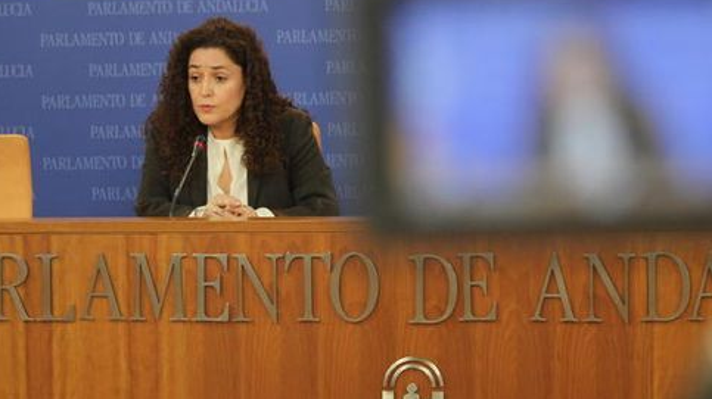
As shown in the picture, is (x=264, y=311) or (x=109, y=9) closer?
(x=264, y=311)

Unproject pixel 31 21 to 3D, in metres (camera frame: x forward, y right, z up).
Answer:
(6.54, -1.31, 0.72)

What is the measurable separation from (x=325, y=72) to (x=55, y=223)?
332cm

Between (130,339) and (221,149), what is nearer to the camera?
(130,339)

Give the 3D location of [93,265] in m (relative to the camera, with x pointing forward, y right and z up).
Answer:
(3.30, -0.53, -0.13)

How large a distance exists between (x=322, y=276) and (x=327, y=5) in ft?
11.1

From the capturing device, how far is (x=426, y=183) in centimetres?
176

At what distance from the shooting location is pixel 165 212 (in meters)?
4.62

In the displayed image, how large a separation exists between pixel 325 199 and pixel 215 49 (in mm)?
547

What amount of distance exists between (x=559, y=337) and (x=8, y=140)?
7.59 feet

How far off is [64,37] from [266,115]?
198 cm

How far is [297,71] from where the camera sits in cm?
653

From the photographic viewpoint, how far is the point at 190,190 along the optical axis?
4733 mm

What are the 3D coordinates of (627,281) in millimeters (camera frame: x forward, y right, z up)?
(3191, 524, -159)

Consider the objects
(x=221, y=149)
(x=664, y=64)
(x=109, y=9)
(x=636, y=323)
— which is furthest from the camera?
(x=109, y=9)

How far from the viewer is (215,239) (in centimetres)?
328

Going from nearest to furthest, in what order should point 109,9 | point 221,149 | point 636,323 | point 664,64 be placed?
point 664,64
point 636,323
point 221,149
point 109,9

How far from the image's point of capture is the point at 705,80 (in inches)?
72.0

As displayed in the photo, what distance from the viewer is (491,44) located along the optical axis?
1829 millimetres

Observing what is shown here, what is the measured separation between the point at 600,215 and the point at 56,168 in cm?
499

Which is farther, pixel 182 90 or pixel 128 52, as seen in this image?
pixel 128 52

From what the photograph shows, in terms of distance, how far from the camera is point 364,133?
185 cm

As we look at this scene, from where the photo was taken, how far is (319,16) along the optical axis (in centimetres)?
651
